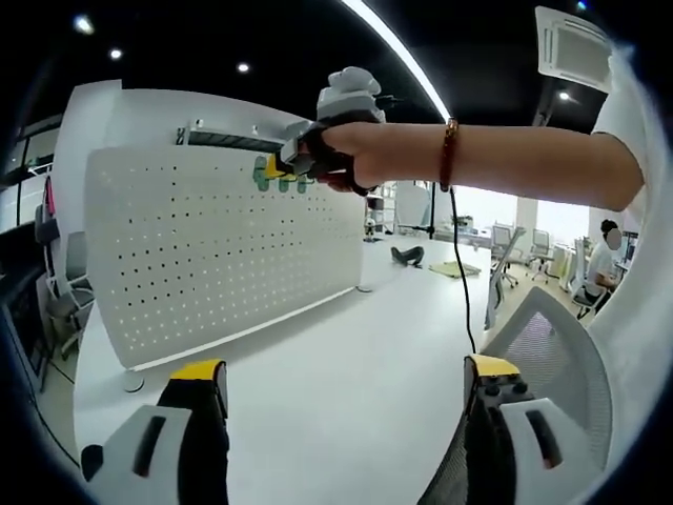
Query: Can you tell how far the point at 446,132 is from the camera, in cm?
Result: 13.9cm.
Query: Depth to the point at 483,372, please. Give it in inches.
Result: 2.9in.
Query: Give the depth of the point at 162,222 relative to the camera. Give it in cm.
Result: 26.3cm.
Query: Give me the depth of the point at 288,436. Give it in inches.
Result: 8.1in.
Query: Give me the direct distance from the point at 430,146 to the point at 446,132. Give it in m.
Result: 0.019m.
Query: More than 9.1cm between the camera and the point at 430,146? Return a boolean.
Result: True
